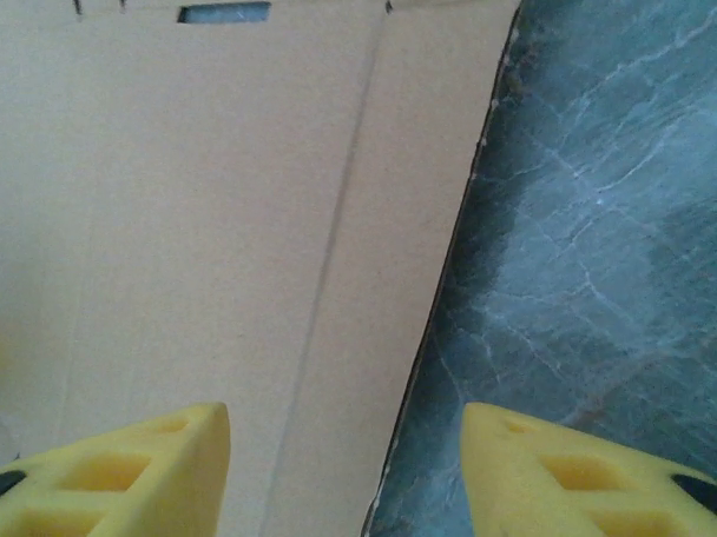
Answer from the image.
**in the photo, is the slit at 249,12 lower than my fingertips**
No.

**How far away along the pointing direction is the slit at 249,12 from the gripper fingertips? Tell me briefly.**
It's 122 mm.

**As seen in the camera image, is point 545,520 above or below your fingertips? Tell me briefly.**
In the camera image, point 545,520 is below the fingertips.

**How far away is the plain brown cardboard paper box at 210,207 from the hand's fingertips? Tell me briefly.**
The fingertips are 115 mm from the plain brown cardboard paper box at 210,207.

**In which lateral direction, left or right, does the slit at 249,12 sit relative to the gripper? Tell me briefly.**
Confirmed: left.

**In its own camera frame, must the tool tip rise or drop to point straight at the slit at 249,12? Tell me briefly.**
Up, in the image.

